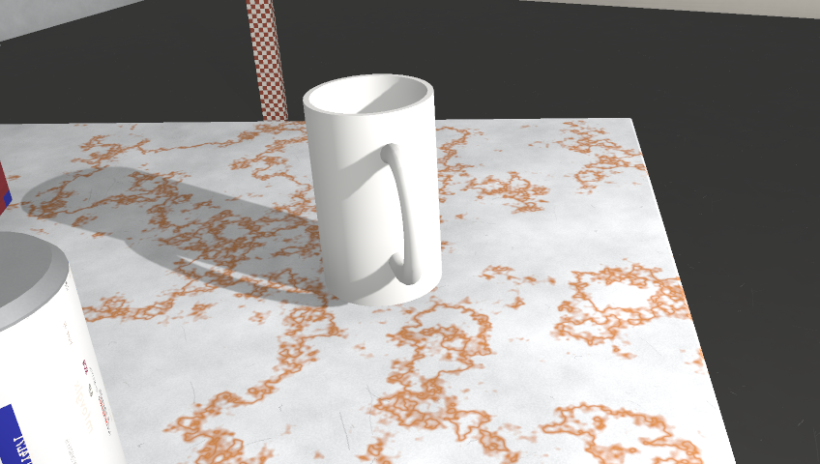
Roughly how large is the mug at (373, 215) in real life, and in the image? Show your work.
Real span: about 12.4 cm
Endpoints: (367, 74), (378, 306)
Span in pixels = sqrt((378 - 367)^2 + (306 - 74)^2) = 232 px
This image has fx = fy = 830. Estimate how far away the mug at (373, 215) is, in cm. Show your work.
Depth = focal length * real span / span in pixels = 830 * 12.4 / 232 = 44.4 cm
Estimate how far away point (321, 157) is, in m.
0.41
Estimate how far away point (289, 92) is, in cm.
281.4
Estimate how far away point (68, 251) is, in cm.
51.2
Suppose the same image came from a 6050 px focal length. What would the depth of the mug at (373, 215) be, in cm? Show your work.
Depth = focal length * real span / span in pixels = 6050 * 12.4 / 232 = 323.4 cm
